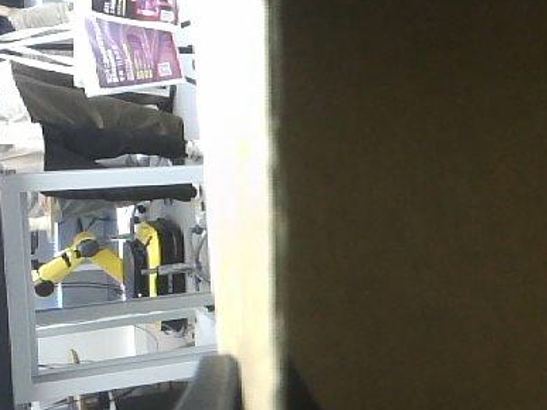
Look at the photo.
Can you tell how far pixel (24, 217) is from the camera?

Roughly 49.7 in from the viewpoint.

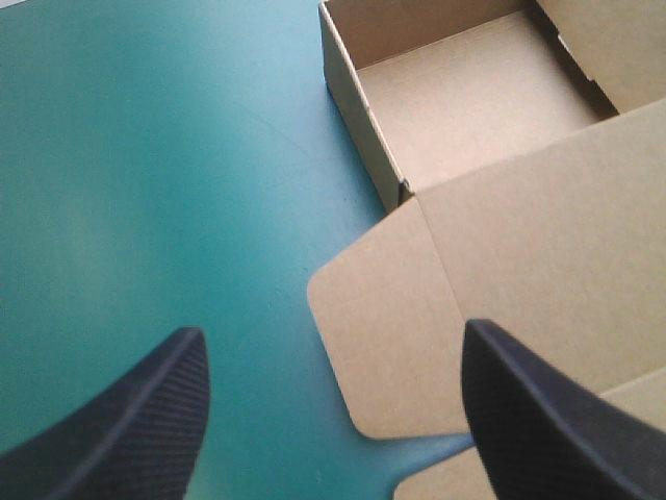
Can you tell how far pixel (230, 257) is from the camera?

Roughly 17.7 in from the viewpoint.

